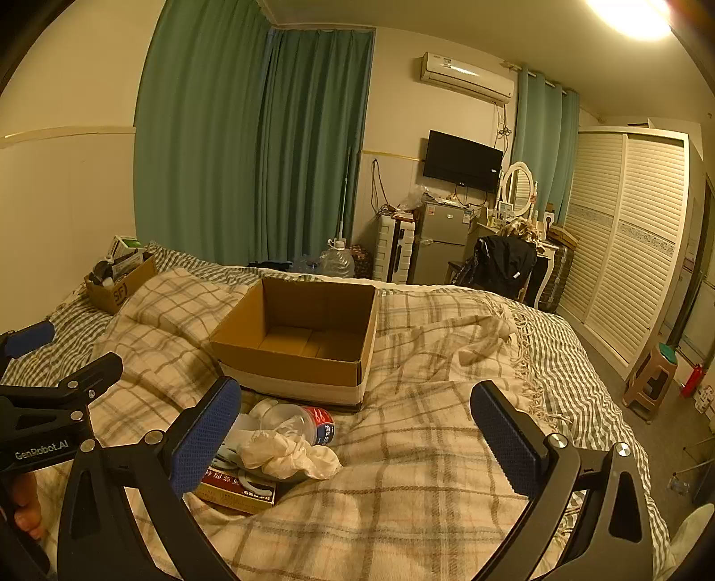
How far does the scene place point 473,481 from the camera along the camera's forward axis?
184mm

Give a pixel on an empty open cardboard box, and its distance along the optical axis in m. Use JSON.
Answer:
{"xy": [294, 357], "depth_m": 0.332}

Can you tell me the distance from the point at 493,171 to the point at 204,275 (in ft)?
8.147

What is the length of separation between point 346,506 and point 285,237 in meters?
2.559

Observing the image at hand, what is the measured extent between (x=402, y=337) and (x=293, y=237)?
2234 mm

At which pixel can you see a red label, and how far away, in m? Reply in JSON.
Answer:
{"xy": [319, 417], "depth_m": 0.312}

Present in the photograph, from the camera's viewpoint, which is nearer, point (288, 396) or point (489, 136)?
point (288, 396)

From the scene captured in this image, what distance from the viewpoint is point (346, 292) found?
484 mm

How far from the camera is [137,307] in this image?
431mm

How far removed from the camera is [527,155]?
80.29 inches

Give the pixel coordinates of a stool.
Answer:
(650, 380)

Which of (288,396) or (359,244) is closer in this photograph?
(288,396)

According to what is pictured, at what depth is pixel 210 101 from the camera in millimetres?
1149

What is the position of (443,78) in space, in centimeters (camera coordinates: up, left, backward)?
(193.1, -74.8, -174.4)

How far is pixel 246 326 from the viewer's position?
452 mm

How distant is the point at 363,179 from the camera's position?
7.488ft

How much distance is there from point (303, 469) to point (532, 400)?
0.336 m

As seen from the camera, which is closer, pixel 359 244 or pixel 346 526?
pixel 346 526

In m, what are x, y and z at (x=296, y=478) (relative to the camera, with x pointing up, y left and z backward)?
(-0.175, 0.060, -0.224)

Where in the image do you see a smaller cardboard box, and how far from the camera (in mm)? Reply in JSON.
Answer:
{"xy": [120, 287], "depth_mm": 528}

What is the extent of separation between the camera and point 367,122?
2068mm
